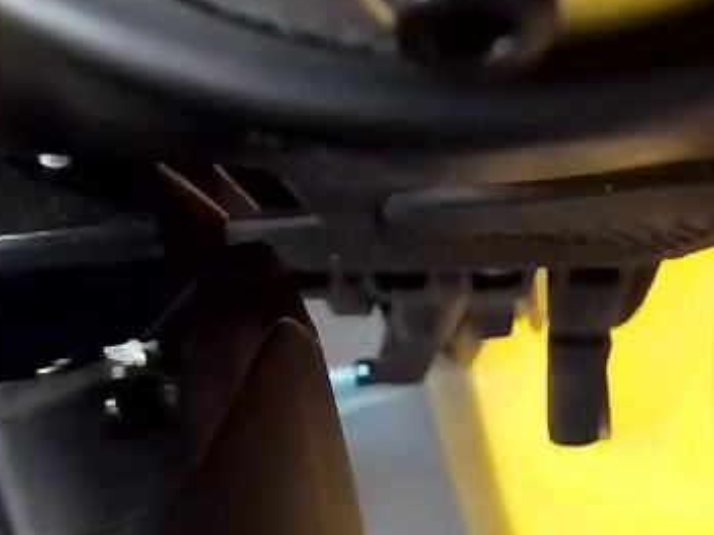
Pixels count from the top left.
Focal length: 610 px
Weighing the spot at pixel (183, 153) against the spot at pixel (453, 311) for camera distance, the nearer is the spot at pixel (183, 153).
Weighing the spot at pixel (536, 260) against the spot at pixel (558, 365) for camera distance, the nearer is the spot at pixel (536, 260).
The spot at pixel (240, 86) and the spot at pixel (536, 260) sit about 0.045m from each other.
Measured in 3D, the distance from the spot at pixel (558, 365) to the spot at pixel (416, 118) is 0.083m.
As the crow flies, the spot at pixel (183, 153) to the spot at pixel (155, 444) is 0.030m.
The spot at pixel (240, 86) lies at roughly 0.059m from the camera.
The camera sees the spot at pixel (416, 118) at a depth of 0.060m.
